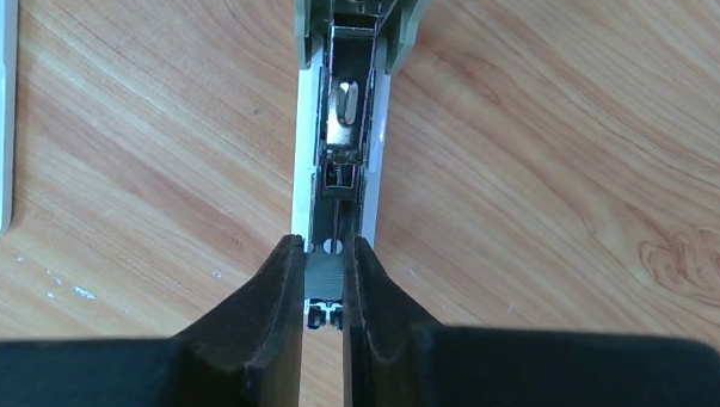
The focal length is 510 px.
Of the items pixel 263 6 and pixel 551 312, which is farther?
pixel 551 312

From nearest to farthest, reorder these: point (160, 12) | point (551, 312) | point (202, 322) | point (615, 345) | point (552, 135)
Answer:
1. point (615, 345)
2. point (202, 322)
3. point (160, 12)
4. point (552, 135)
5. point (551, 312)

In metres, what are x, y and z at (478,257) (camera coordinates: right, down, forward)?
(0.044, 0.020, 0.199)

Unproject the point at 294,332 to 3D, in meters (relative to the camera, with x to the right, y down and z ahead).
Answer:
(-0.014, 0.028, 0.110)

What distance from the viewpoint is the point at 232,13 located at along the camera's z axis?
16.4cm

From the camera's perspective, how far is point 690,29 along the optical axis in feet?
0.577

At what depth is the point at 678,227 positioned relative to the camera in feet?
0.654

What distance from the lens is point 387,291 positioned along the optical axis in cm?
10.1

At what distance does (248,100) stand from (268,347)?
0.388ft

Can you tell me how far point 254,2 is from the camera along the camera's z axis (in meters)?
0.164

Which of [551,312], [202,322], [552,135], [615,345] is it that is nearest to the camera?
[615,345]

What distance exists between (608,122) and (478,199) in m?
0.052

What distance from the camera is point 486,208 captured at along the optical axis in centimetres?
19.2

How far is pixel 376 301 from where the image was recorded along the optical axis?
3.76 inches

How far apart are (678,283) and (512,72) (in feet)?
0.355

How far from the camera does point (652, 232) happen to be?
19.9 centimetres

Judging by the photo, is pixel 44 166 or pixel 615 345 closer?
pixel 615 345

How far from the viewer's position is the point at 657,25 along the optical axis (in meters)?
0.175

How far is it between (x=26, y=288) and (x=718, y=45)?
0.265 m

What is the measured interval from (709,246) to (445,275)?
0.327 feet

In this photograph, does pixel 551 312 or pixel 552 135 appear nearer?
pixel 552 135

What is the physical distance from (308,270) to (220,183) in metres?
0.051

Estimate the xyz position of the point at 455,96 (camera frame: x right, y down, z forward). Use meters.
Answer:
(0.032, -0.037, 0.178)
